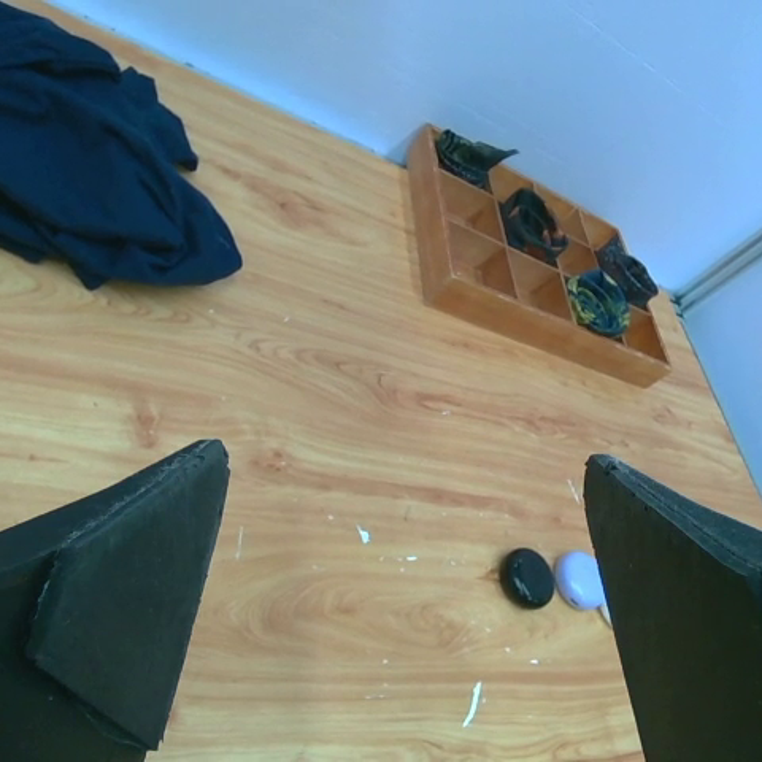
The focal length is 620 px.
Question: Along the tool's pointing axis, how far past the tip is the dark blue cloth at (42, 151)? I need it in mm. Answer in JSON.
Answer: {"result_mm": 291}

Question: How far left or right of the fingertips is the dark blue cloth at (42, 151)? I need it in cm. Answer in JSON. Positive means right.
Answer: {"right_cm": -24.4}

